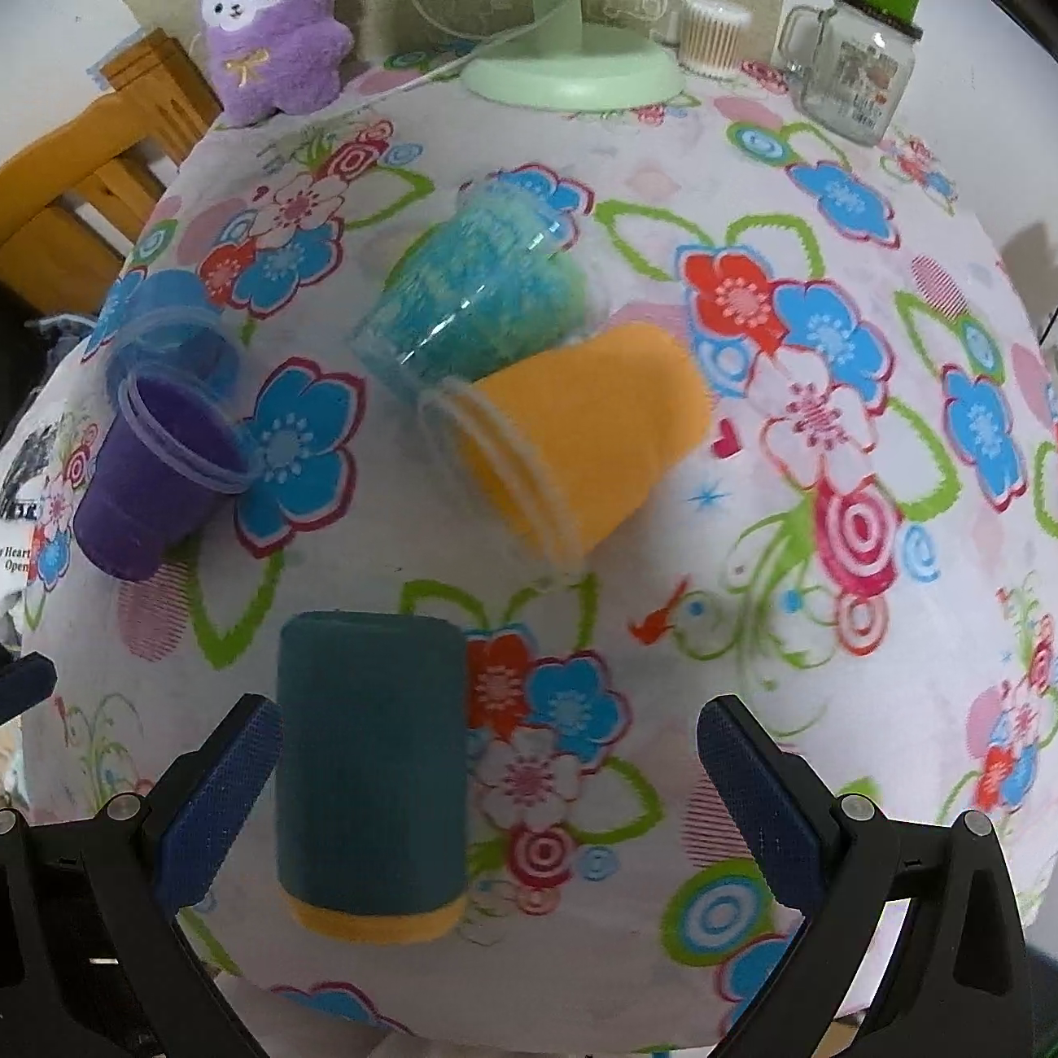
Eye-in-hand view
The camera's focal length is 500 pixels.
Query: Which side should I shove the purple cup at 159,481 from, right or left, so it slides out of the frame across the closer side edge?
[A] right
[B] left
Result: [A] right
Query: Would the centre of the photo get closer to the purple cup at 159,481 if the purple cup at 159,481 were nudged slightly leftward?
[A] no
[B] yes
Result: [A] no
